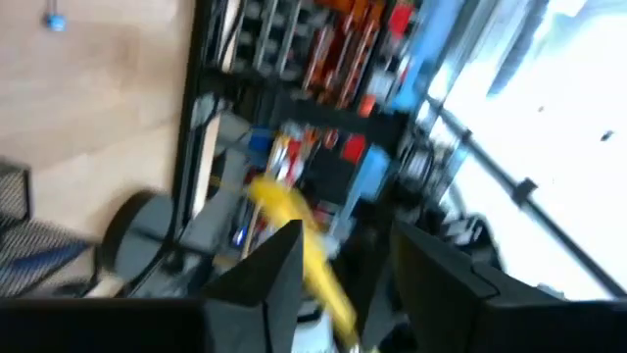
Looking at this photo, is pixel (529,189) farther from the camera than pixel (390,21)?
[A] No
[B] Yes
B
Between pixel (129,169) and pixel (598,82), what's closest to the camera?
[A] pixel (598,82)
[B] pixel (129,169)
B
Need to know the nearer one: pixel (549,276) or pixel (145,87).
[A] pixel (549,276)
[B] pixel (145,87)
B
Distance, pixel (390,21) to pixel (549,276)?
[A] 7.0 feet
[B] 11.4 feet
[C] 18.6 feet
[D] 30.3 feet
A
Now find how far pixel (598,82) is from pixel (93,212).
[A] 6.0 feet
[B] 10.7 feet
B
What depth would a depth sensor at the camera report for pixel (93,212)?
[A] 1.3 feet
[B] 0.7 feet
A
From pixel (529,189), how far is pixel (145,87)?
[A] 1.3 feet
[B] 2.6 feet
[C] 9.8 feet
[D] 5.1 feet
C
